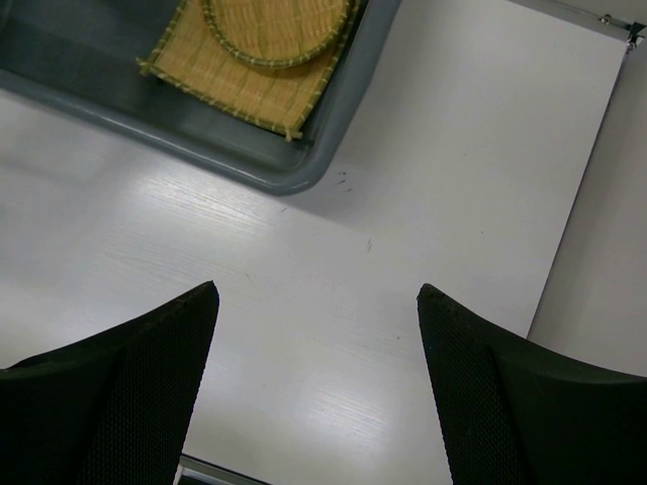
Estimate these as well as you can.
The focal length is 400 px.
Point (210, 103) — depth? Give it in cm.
49.1
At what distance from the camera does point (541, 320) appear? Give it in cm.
51.0
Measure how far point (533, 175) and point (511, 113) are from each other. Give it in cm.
8.6
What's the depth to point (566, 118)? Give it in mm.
515
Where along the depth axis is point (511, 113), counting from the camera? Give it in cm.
51.5
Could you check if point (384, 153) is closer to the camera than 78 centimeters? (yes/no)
yes
